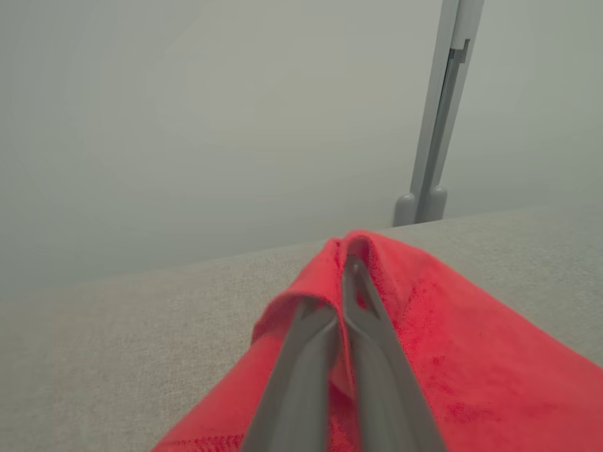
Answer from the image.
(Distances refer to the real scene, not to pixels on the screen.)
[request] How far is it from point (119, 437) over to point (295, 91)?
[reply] 17.6 inches
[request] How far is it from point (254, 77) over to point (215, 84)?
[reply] 2.0 inches
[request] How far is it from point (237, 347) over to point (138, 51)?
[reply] 15.0 inches
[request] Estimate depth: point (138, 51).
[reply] 17.3 inches
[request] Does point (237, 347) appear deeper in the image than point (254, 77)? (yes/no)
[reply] no
